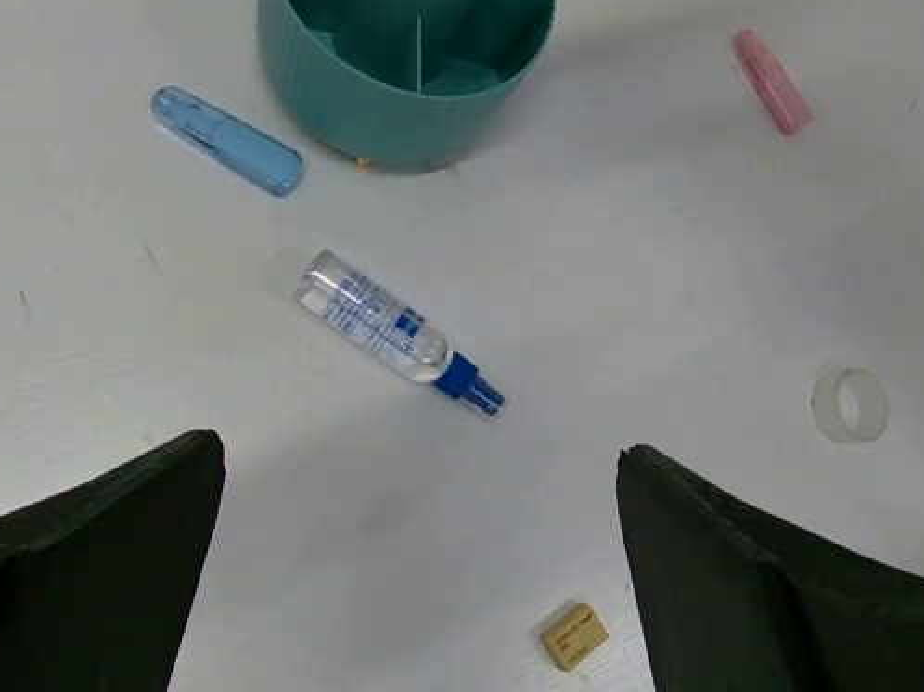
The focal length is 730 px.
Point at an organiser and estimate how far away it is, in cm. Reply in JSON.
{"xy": [394, 60], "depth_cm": 37.6}
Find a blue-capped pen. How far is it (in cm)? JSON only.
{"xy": [242, 147], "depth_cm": 39.2}
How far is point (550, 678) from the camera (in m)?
0.405
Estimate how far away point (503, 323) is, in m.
0.438
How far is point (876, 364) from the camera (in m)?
0.530
